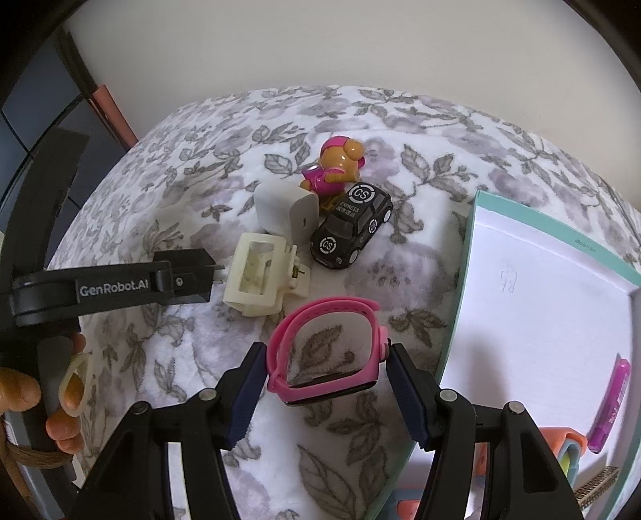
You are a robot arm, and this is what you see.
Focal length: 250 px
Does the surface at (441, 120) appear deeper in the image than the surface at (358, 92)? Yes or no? No
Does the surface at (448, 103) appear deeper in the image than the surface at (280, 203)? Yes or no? Yes
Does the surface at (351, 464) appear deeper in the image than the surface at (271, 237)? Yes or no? No
